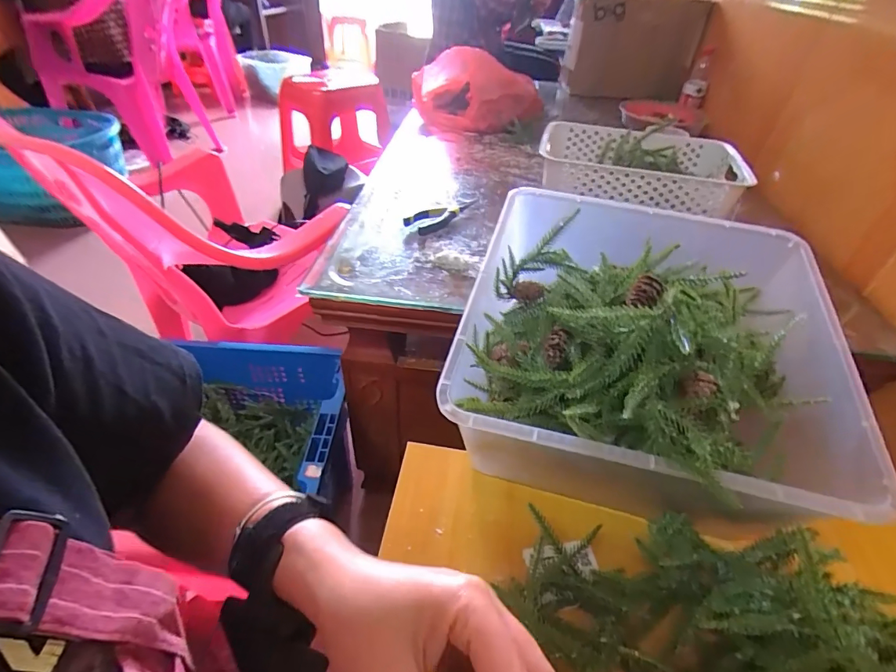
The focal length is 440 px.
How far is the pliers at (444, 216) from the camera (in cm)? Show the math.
Edge pixels: (403, 225), (475, 200)
Actual size across the view ~ 12.9 cm
Apparent size = sqrt((475 - 403)**2 + (225 - 200)**2) = 76 px
Distance from the camera = focal length * actual size / apparent size = 440 * 12.9 / 76 = 74.7 cm
